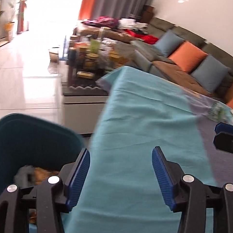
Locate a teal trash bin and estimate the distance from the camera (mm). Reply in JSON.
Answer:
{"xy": [22, 140], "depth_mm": 237}

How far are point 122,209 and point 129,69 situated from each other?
12.93 inches

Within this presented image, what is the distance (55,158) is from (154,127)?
19.3 centimetres

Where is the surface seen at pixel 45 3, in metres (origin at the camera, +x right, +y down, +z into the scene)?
(-1.942, -2.988, 2.765)

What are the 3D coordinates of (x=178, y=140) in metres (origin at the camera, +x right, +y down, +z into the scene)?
(0.098, 0.038, 0.222)

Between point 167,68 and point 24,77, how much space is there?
1560 mm

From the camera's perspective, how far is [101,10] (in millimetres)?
2648

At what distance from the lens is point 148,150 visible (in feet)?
0.627

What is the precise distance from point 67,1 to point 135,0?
186.1 cm

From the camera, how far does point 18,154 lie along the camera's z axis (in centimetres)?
23.6

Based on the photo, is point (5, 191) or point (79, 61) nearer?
point (5, 191)

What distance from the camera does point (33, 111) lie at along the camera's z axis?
1066mm

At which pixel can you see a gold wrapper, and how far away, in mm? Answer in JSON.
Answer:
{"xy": [41, 171], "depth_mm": 261}

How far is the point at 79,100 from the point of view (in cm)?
73.7

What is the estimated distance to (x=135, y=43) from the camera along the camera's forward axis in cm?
195.0

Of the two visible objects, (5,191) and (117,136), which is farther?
(117,136)

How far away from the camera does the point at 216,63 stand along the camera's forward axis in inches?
49.38

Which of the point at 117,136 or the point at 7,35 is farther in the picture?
the point at 7,35

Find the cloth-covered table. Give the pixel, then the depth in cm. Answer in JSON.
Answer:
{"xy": [143, 140], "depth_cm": 20.2}

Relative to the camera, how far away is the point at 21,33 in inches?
93.66
